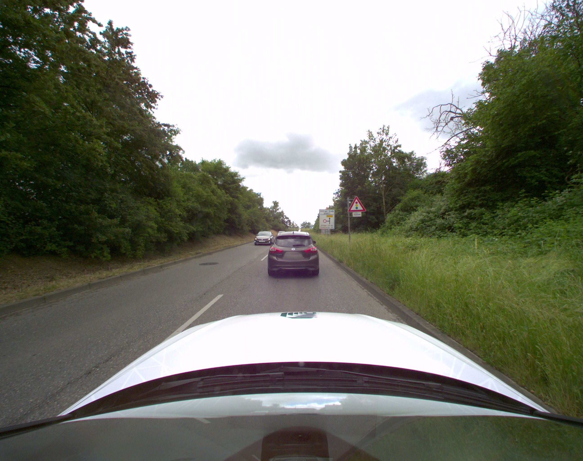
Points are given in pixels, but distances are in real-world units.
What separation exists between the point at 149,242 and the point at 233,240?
602 inches

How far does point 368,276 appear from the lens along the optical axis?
20.2 ft

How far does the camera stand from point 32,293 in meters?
4.91

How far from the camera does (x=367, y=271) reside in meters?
6.48

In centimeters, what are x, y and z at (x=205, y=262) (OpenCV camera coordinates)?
(-434, 159, 1055)

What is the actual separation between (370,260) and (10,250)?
32.3ft

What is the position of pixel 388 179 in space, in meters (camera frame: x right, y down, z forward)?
(12.90, -6.73, 30.25)

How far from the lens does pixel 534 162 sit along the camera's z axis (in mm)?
10205

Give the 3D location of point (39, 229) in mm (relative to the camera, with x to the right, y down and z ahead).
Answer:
(-7818, -5, 6658)

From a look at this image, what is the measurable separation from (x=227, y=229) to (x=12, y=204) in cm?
2100

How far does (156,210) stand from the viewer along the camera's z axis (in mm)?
11923

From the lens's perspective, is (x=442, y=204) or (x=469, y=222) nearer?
(x=469, y=222)

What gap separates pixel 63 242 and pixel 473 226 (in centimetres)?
1772

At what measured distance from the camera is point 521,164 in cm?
1115

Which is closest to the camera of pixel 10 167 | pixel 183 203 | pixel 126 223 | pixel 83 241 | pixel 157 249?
pixel 10 167

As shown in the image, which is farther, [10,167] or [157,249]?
[157,249]

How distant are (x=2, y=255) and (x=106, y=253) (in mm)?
2289

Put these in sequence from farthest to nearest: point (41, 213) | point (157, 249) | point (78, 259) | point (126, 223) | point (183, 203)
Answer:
point (183, 203), point (157, 249), point (126, 223), point (78, 259), point (41, 213)

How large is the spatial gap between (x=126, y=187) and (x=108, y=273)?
4.31 metres

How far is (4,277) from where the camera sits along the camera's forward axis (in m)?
5.51

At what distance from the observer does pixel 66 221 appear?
735 cm

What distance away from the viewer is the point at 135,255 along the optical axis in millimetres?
9930
